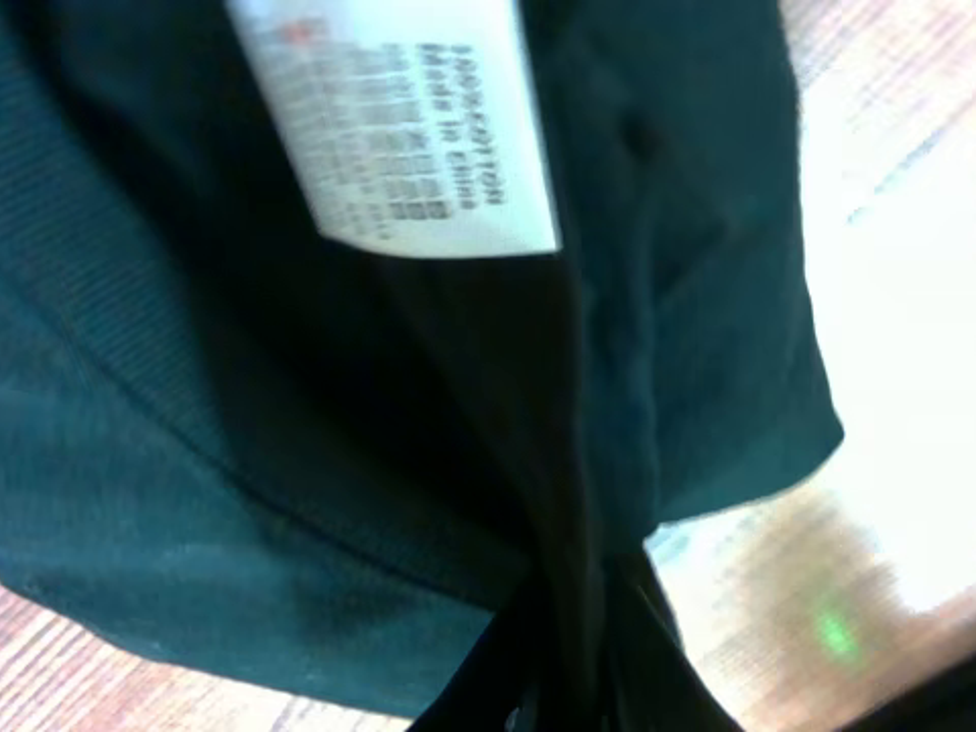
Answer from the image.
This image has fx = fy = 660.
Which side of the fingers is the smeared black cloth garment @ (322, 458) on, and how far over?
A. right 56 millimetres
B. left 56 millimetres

B

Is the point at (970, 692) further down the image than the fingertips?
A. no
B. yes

B

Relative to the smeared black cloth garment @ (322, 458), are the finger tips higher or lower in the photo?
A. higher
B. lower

B

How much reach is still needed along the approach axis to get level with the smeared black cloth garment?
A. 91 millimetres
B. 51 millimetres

B

